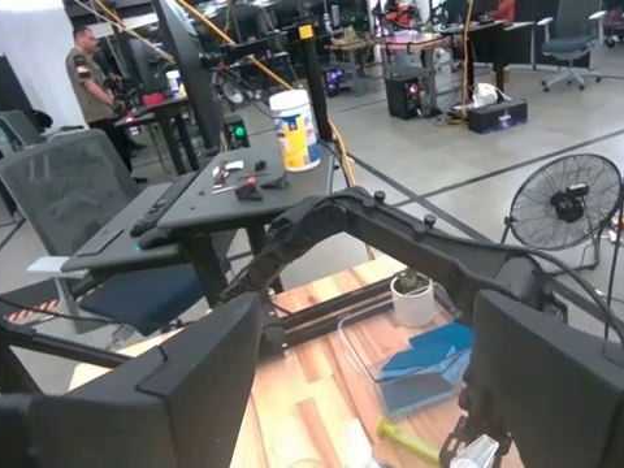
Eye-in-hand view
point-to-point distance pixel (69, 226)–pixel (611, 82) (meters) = 5.90
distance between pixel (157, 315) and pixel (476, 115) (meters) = 3.96
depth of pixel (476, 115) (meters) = 4.40
